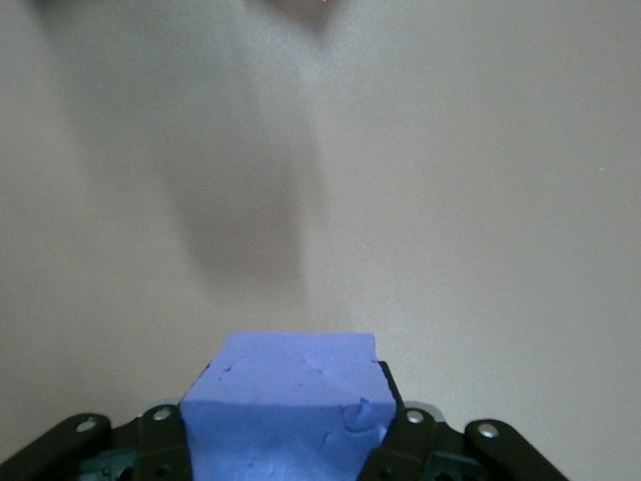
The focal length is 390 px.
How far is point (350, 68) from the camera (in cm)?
25.3
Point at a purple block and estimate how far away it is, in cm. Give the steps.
Pixel: (290, 406)
Opposite edges: (180, 406), (395, 406)
Size in pixels = 395 - 180 = 215 px
Physical size ≈ 6.4 cm
Distance = focal length · physical size / size in pixels = 390 · 6.4 / 215 = 11.6 cm
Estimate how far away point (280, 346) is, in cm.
15.1
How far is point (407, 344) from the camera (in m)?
0.284
